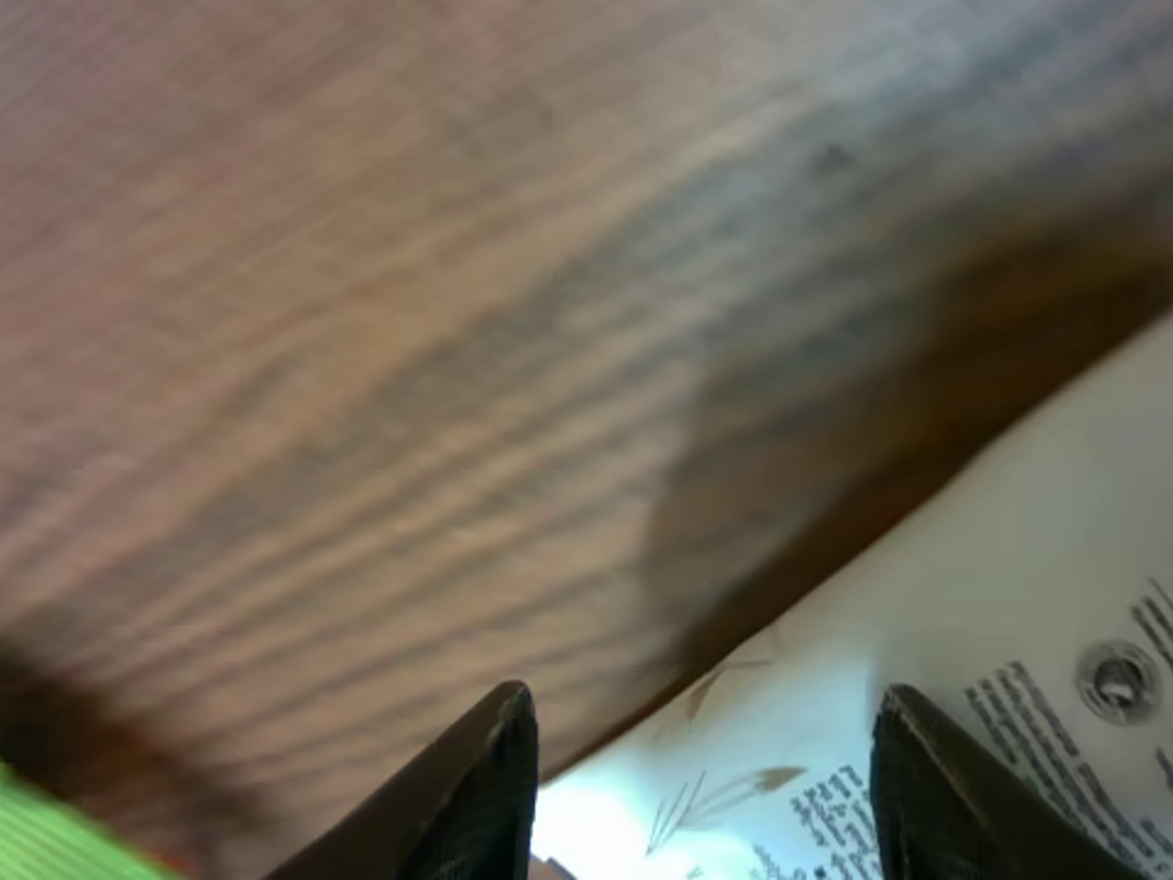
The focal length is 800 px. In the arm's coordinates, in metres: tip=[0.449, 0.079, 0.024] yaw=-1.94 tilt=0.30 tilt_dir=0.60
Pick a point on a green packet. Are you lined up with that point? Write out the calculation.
Green packet: pixel (6, 834)
Where the gripper would land: (754, 604)
Gap right in the image ≈ -0.136 m
Gap up in the image ≈ -0.053 m
Image right, in the arm's axes = (cos(yaw), sin(yaw)) = (cos(-1.94), sin(-1.94)) = (-0.361, -0.933)
Image up, in the arm's axes = (-sin(yaw), cos(yaw)) = (0.933, -0.361)
Move = gap right × image right + gap up × image up = -0.136 × (-0.361, -0.933) + (-0.053) × (0.933, -0.361) = (0.000, 0.146) m
Goal = tip + move = (0.449, 0.079) + (0.000, 0.146) = (0.449, 0.225) m
Length of the move = √(0.000² + 0.146²) = 0.146 m
Lined up (within 0.02 m)? 0.146 ≥ 0.02, so no
